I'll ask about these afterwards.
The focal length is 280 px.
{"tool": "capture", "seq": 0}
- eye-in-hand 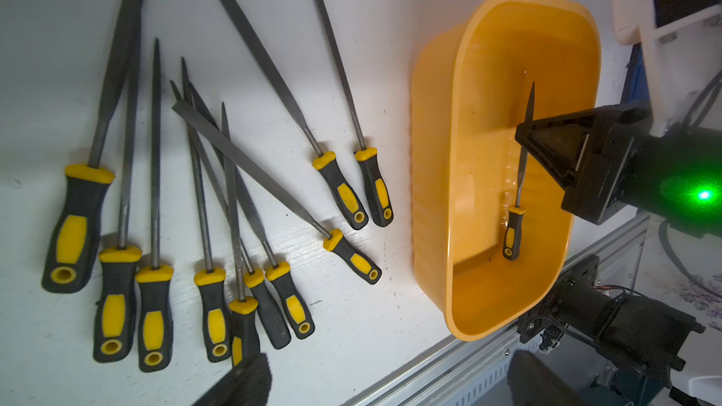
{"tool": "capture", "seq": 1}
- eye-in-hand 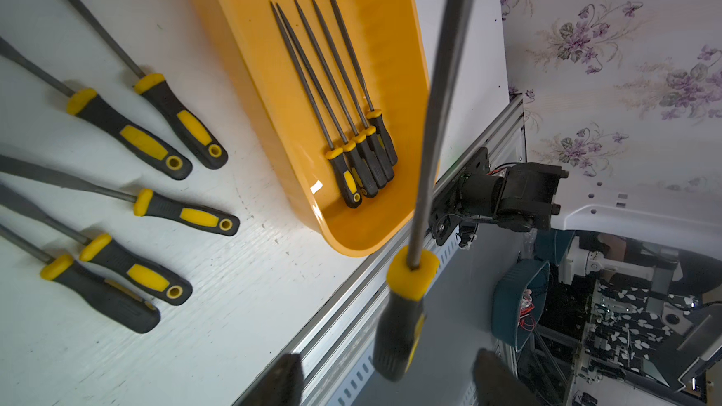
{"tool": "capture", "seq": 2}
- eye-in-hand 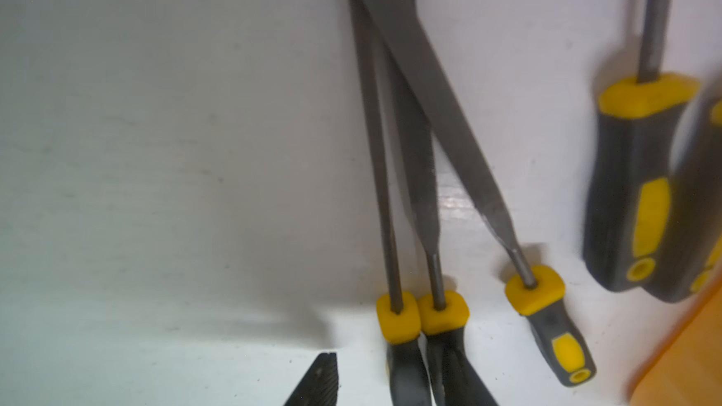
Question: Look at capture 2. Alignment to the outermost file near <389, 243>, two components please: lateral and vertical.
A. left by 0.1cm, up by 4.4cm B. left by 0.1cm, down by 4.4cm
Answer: A.

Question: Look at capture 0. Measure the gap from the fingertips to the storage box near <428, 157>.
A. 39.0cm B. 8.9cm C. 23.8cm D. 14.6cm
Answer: D.

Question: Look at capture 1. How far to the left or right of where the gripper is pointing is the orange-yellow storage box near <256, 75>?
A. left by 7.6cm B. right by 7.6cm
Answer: A.

